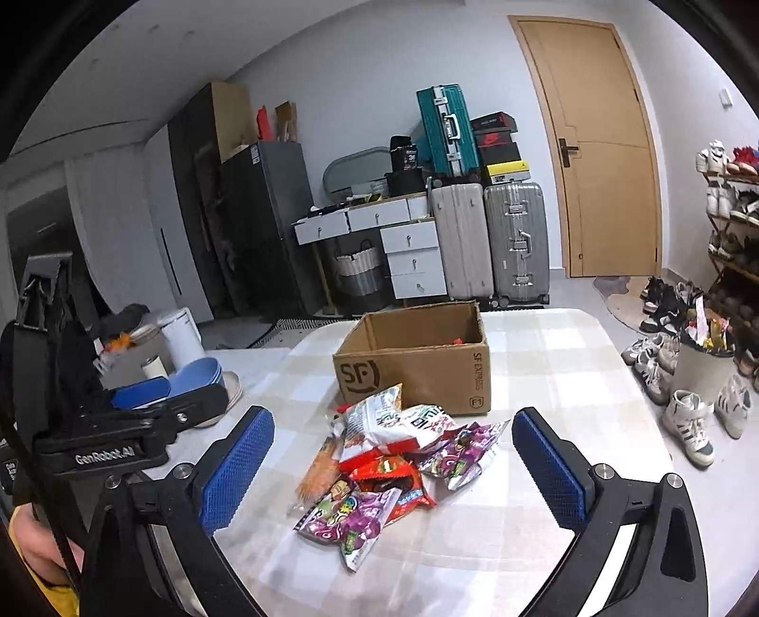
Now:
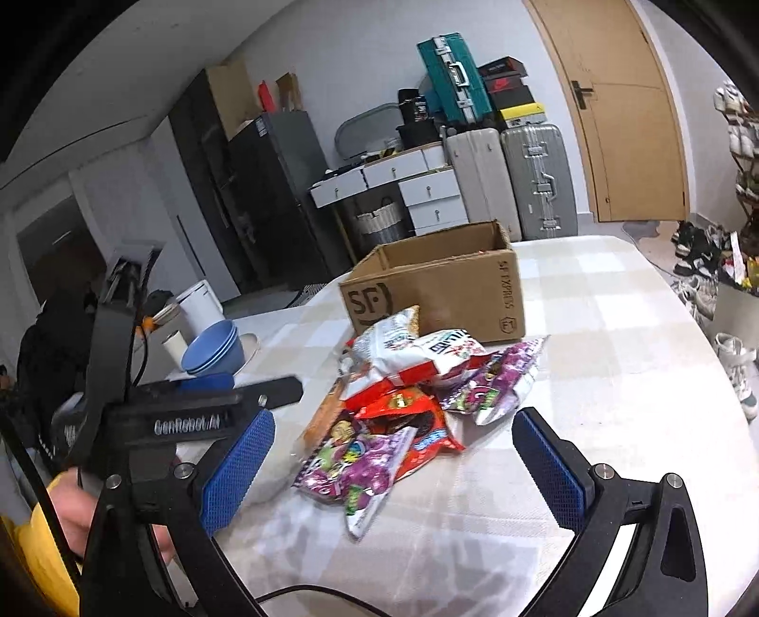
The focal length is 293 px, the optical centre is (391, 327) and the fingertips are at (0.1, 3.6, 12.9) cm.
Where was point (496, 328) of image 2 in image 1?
[466, 404]
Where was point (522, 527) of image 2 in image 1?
[482, 563]
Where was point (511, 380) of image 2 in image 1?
[476, 455]
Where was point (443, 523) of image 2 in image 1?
[420, 560]
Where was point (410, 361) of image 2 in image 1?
[397, 437]
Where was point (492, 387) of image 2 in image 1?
[460, 458]
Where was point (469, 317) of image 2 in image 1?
[443, 392]
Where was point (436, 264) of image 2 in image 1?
[420, 350]
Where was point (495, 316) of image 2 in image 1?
[467, 395]
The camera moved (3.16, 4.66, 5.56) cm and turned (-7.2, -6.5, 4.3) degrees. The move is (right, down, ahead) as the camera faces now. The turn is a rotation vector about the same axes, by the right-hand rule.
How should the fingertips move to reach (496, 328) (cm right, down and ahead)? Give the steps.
Match in image 1: (466, 404)
Lens distortion: too large to triangulate
Depth by eye ≈ 31.5 cm
Right of the camera ≈ 11.9 cm
Down from the camera ≈ 0.1 cm
Offset = (right, down, depth) - fingertips = (11.9, 0.1, 31.5) - (0.1, 3.6, 12.9) = (11.8, -3.5, 18.6) cm
Between the fingers? no
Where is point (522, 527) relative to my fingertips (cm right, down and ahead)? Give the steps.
Match in image 1: (482, 563)
Lens distortion: too large to triangulate
Depth by eye ≈ 16.7 cm
Right of the camera ≈ 10.0 cm
Down from the camera ≈ 15.1 cm
Offset = (right, down, depth) - fingertips = (10.0, 15.1, 16.7) - (0.1, 3.6, 12.9) = (9.9, 11.5, 3.8) cm
Between the fingers? no
